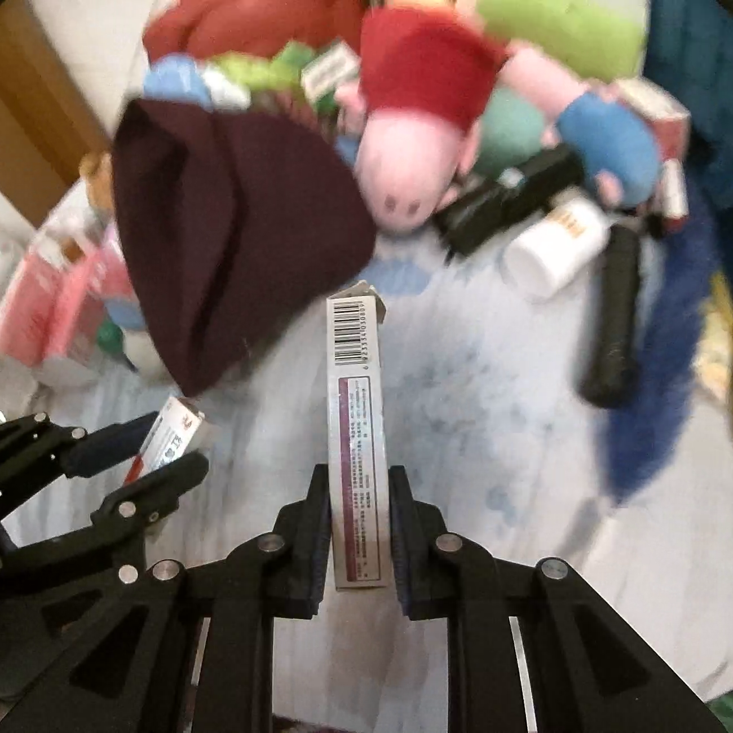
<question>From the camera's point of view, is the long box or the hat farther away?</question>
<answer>The hat.</answer>
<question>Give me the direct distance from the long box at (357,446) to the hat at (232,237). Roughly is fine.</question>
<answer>0.12 metres.</answer>
